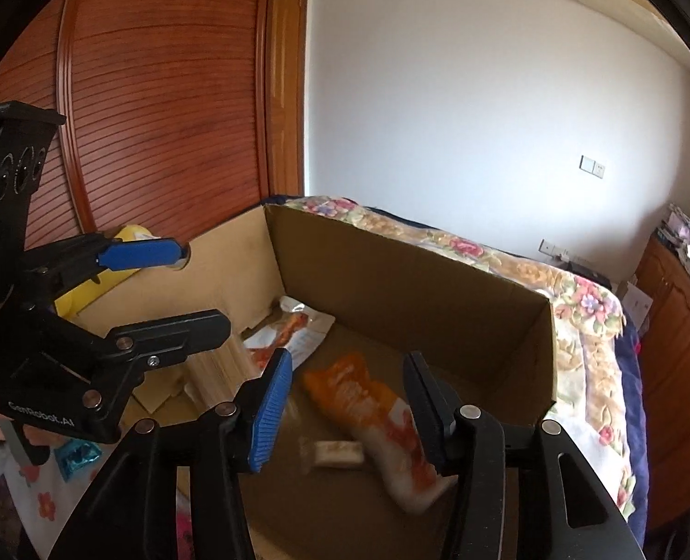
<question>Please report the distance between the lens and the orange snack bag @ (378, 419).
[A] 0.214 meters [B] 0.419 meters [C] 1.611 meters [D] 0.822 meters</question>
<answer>[A]</answer>
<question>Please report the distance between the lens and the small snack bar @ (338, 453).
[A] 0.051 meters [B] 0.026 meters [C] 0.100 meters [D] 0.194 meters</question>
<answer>[D]</answer>
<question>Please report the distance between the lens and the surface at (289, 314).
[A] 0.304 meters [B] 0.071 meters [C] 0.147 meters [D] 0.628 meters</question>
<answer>[A]</answer>
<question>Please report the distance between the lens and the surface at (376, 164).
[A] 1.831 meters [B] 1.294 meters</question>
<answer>[A]</answer>
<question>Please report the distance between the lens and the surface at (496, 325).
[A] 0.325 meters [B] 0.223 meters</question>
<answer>[B]</answer>
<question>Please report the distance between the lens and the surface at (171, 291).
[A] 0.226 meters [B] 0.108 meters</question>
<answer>[A]</answer>
